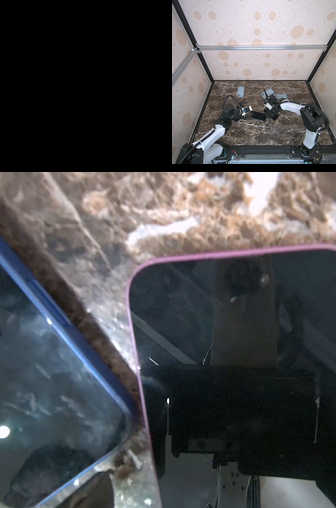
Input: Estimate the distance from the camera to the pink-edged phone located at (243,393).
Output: 8.0 cm
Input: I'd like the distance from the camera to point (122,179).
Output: 8.3 cm
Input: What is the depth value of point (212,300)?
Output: 7.6 cm
